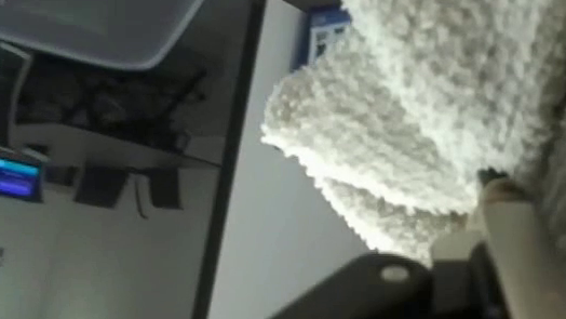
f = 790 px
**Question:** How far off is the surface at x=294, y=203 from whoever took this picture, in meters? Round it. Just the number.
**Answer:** 4.23

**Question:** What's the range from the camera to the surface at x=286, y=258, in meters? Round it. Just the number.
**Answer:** 4.18

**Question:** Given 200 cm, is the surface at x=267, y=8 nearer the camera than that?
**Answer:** No

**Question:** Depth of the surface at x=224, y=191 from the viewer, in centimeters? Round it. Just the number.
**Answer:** 407

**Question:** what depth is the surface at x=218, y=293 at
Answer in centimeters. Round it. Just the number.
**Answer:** 398

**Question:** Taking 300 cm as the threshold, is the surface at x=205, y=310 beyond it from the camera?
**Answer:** Yes

